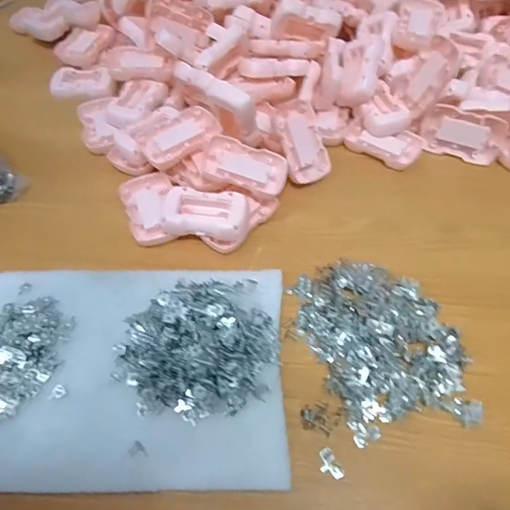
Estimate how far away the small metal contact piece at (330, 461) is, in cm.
31.3
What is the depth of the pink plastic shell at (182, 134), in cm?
45.5
